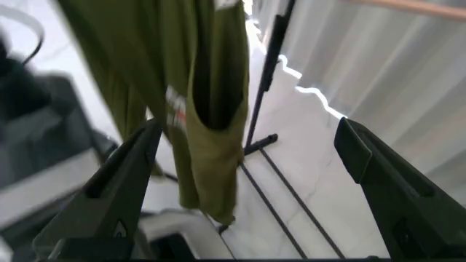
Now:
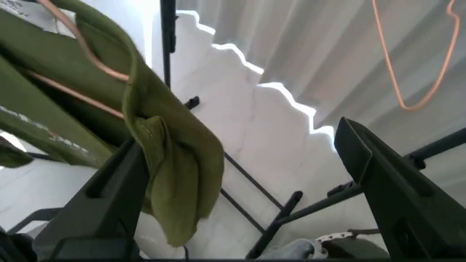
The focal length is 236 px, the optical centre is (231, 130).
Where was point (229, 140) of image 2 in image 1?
[303, 183]
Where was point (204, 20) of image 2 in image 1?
[291, 64]
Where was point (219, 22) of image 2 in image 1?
[307, 68]
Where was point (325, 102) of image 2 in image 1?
[417, 162]
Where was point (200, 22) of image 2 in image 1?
[287, 65]
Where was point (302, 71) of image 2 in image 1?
[391, 125]
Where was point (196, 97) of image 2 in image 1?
[275, 135]
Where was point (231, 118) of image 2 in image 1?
[306, 160]
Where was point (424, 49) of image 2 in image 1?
out of view
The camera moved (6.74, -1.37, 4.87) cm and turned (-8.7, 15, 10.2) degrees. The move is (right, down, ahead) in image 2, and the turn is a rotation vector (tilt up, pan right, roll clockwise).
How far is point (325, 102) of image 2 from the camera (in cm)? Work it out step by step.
In image 1: (417, 162)
Lens distortion: small
With the camera's turn undone = (417, 162) rotated by (8.7, -15, -10.2) degrees = (332, 100)
Shift in x = 332 - 325 = 7 px, too small to triangulate
Depth by eye ~ 124.9 cm
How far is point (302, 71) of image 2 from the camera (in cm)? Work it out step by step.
In image 1: (391, 125)
Lens distortion: small
With the camera's turn undone = (391, 125) rotated by (8.7, -15, -10.2) degrees = (310, 71)
Shift in x = 310 - 302 = 8 px, too small to triangulate
Depth by eye ~ 128.3 cm
